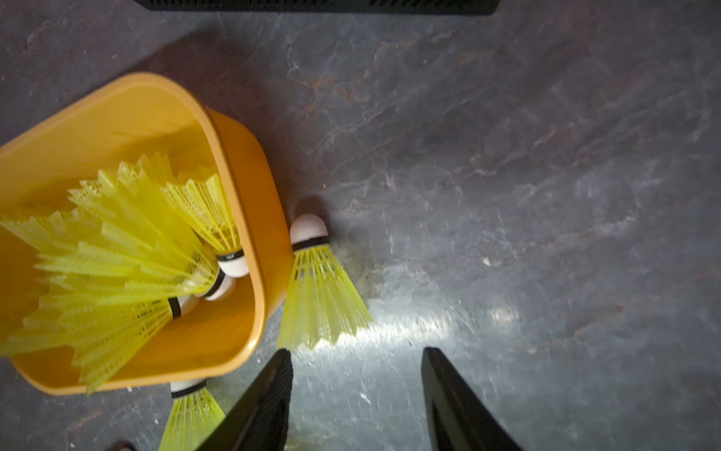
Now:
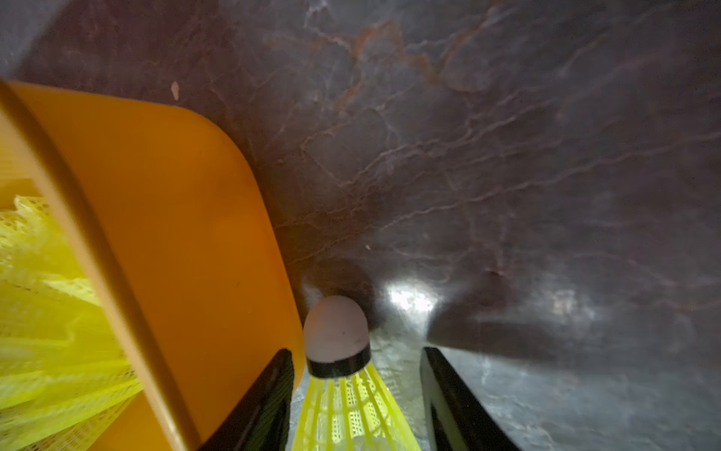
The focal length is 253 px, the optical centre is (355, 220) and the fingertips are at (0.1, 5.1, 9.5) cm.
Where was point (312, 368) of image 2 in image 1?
[295, 247]
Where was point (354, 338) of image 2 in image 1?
[319, 226]
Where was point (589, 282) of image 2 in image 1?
[423, 180]
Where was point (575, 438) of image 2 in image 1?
[437, 270]
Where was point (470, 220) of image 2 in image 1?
[371, 160]
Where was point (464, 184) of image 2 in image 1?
[366, 142]
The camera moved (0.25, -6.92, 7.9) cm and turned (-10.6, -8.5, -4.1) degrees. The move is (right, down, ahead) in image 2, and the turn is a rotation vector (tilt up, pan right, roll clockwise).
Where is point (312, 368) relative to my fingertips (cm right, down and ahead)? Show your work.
Match in image 1: (295, 247)
Lens distortion: small
Corrected for the turn = (295, 247) rotated by (10.6, 8.5, 4.1) degrees = (334, 197)
Disparity in y = 197 − 368 = -171 px
Pixels from centre = 197 − 220 = -23 px
Depth = (focal length × move down − pixels from centre × move ahead) / disparity = (253 × (-6.92) − (-23) × 7.9) / (-171) = (-1750.76 − (-181.7)) / (-171) = -1569.06 / (-171) = 9.2 cm
Right of the camera ≈ -1.6 cm
Down from the camera ≈ 5.0 cm
Offset = (right, down, depth) − fingertips = (-1.6, 5.0, 9.2) − (0.1, 5.1, 9.5) = (-1.7, -0.1, -0.3) cm
Between the fingers? yes
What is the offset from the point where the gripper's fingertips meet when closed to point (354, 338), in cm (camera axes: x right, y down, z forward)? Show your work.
Match in image 1: (319, 226)
Lens distortion: small
Corrected for the turn = (319, 226) rotated by (10.6, 8.5, 4.1) degrees = (358, 178)
Disparity in y = 178 − 338 = -160 px
Pixels from centre = 178 − 220 = -42 px
Depth = (focal length × move down − pixels from centre × move ahead) / disparity = (253 × (-6.92) − (-42) × 7.9) / (-160) = (-1750.76 − (-331.8)) / (-160) = -1418.96 / (-160) = 8.9 cm
Right of the camera ≈ 0.0 cm
Down from the camera ≈ 3.8 cm
Offset = (right, down, depth) − fingertips = (0.0, 3.8, 8.9) − (0.1, 5.1, 9.5) = (-0.1, -1.3, -0.6) cm
Between the fingers? maybe
